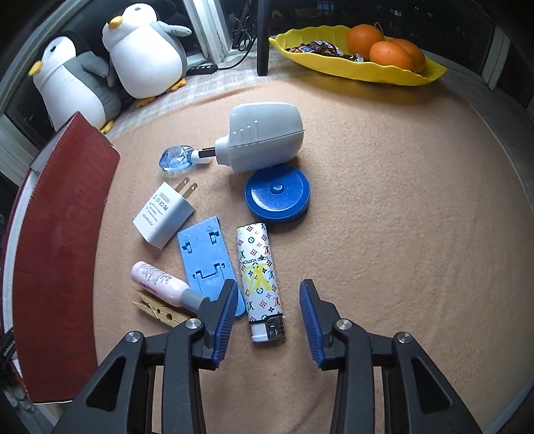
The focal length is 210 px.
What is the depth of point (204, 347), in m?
0.067
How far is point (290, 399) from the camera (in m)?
0.109
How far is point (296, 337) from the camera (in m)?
0.126
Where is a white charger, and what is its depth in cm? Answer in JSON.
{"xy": [166, 211], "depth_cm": 14.9}
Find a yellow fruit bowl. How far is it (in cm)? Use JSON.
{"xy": [367, 71], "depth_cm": 16.7}
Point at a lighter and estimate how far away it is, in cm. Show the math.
Pixel: (260, 288)
Opposite edges: (243, 285), (275, 279)
Size in pixels = sqrt((275 - 243)^2 + (285 - 279)^2) = 33 px
Actual size ≈ 2.2 cm
Depth = focal length * actual size / size in pixels = 210 * 2.2 / 33 = 14.0 cm
